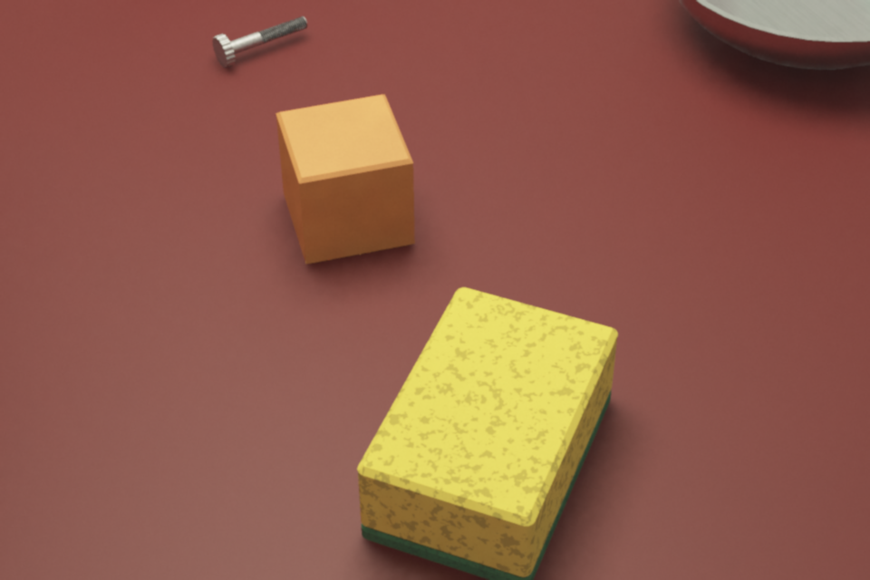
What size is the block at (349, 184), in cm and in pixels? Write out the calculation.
True size ≈ 5.9 cm
Edge pixels: (335, 102), (361, 253)
Size in the image = √((361 − 335)² + (253 − 102)²) = 153 px
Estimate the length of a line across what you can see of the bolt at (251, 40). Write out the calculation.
True size ≈ 4.4 cm
Edge pixels: (214, 53), (306, 23)
Size in the image = √((306 − 214)² + (53 − 23)²) = 97 px
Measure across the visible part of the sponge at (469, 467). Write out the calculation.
True size ≈ 9.4 cm
Edge pixels: (430, 559), (538, 308)
Size in the image = √((538 − 430)² + (559 − 308)²) = 273 px
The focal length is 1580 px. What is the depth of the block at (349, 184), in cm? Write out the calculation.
Distance = focal length × true size / size in the image = 1580 × 5.9 / 153 = 60.9 cm
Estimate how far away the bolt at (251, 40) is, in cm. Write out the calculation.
Distance = focal length × true size / size in the image = 1580 × 4.4 / 97 = 71.7 cm
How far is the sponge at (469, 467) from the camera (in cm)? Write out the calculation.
Distance = focal length × true size / size in the image = 1580 × 9.4 / 273 = 54.4 cm
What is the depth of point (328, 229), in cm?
59.8
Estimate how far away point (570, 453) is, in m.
0.507
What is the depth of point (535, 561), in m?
0.497
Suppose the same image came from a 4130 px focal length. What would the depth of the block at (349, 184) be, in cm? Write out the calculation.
Distance = focal length × true size / size in the image = 4130 × 5.9 / 153 = 159.3 cm
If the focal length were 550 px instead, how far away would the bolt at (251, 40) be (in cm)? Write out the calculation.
Distance = focal length × true size / size in the image = 550 × 4.4 / 97 = 24.9 cm
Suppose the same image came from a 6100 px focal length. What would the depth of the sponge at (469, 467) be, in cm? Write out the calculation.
Distance = focal length × true size / size in the image = 6100 × 9.4 / 273 = 210.0 cm
